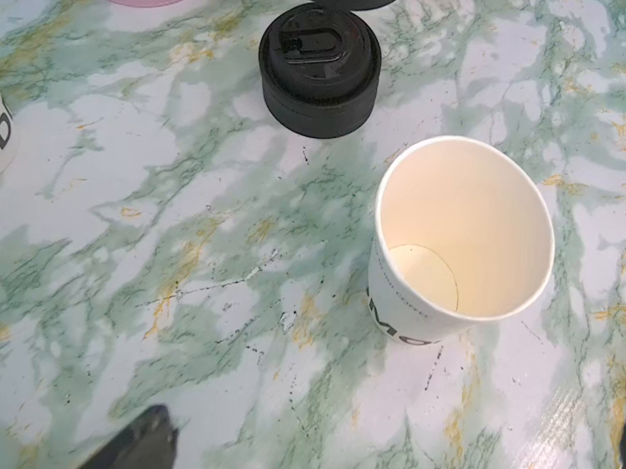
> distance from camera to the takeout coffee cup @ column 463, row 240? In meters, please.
0.283 m.
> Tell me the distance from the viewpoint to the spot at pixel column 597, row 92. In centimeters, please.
38.4 cm.
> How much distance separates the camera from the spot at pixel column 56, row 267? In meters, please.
0.303 m.
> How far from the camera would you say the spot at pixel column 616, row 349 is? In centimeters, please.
29.6 cm.
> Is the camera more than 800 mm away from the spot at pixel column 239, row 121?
No.
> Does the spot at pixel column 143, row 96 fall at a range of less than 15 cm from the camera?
No.
